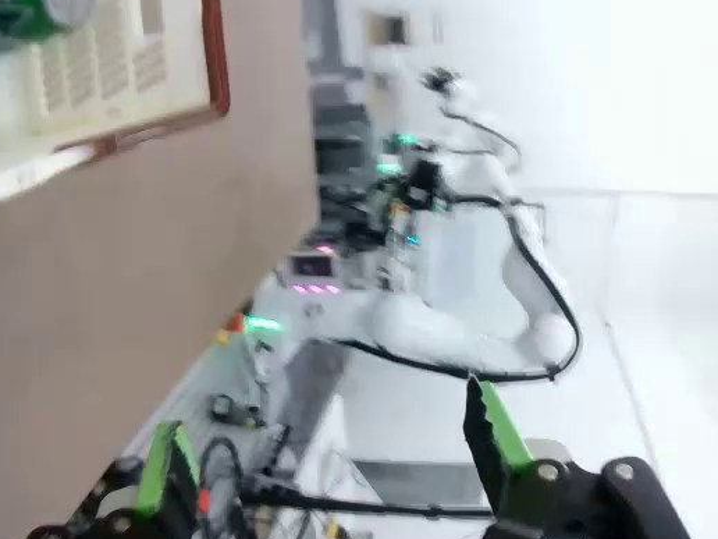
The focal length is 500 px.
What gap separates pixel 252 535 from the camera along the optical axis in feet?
3.246

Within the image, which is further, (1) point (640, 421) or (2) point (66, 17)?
(1) point (640, 421)

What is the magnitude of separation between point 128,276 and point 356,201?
250.4 centimetres

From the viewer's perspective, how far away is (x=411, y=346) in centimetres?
102.7

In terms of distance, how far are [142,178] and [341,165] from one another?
100.89 inches

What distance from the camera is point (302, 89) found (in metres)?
1.057

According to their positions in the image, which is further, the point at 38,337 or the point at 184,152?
the point at 184,152

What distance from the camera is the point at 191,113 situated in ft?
0.970

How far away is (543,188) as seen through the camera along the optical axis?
14.393ft

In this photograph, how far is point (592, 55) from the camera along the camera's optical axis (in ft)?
12.348

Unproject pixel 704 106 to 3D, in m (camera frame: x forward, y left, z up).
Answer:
(3.642, -3.138, 1.475)

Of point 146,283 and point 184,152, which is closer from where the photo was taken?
point 146,283

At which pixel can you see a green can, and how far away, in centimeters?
[32, 10], 23.1 centimeters

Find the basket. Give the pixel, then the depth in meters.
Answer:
[120,31], 0.325 meters

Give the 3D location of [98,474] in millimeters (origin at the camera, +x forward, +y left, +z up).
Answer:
(462, 280, -221)

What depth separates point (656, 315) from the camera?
4.543 meters

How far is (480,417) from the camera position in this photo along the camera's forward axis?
5.11 inches

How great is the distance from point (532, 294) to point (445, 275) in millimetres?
2440

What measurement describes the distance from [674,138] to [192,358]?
4638 mm
